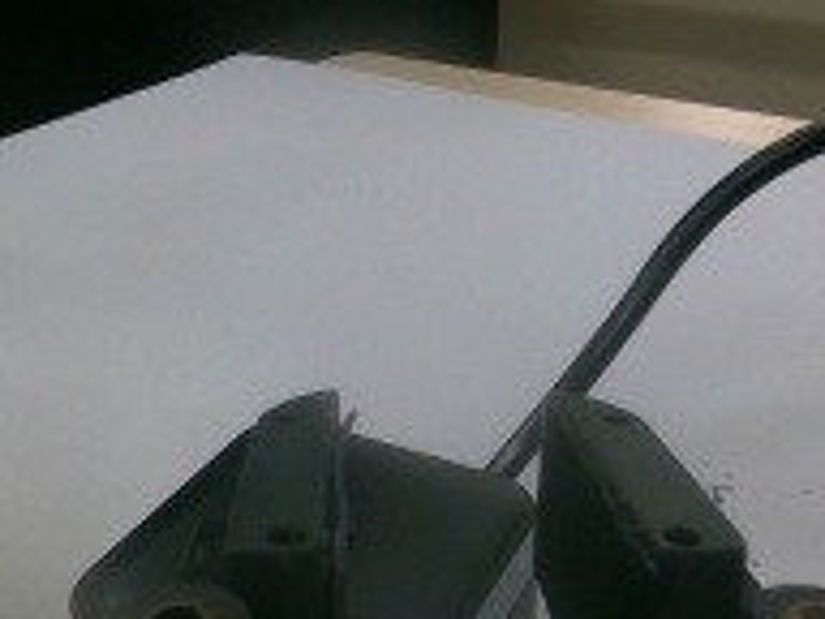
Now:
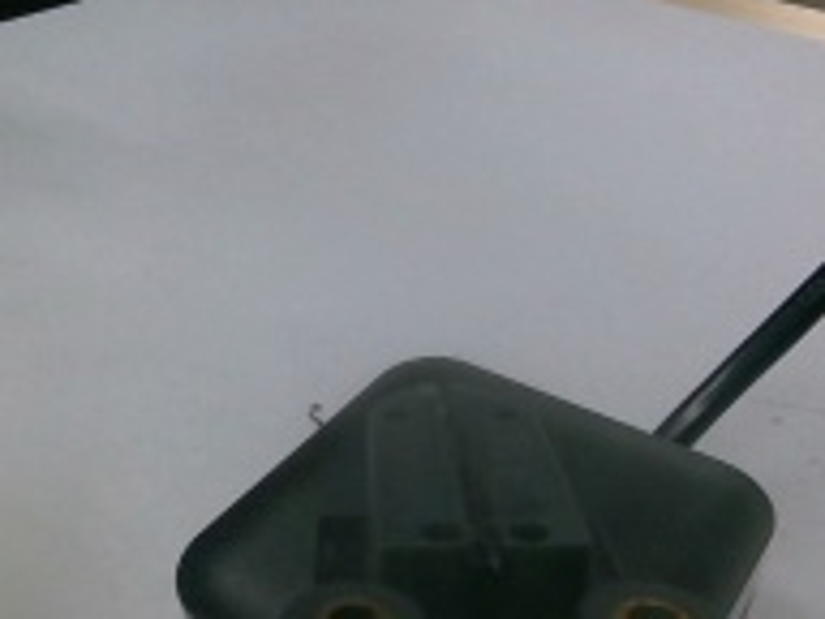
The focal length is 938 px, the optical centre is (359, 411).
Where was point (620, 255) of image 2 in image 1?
[477, 326]
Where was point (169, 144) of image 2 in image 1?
[81, 263]
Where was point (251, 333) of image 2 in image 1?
[158, 421]
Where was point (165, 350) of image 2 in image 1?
[82, 443]
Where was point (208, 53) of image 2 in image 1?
[115, 179]
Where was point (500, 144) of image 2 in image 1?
[375, 239]
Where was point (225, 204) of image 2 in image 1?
[133, 312]
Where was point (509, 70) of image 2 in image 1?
[383, 174]
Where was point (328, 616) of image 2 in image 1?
on the gripper
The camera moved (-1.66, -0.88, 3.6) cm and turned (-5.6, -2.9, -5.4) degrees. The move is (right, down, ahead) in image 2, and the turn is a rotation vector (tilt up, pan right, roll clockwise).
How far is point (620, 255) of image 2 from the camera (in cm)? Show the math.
Same point in image 1: (477, 326)
Lens distortion: small
Corrected for the turn = (477, 326) rotated by (5.6, 2.9, 5.4) degrees = (539, 246)
Disparity in x = 539 - 620 = -81 px
Pixels from centre = 539 - 359 = 180 px
Depth = (focal length · move right - pixels from centre · move ahead) / disparity = (938 · (-1.66) - 180 · 3.6) / (-81) = (-1557.08 - 648) / (-81) = -2205.08 / (-81) = 27.2 cm
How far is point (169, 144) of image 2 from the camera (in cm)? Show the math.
Same point in image 1: (81, 263)
Lens distortion: small
Corrected for the turn = (81, 263) rotated by (5.6, 2.9, 5.4) degrees = (146, 146)
Disparity in x = 146 - 169 = -23 px
Pixels from centre = 146 - 359 = -213 px
Depth = (focal length · move right - pixels from centre · move ahead) / disparity = (938 · (-1.66) - (-213) · 3.6) / (-23) = (-1557.08 - (-766.8)) / (-23) = -790.28 / (-23) = 34.4 cm
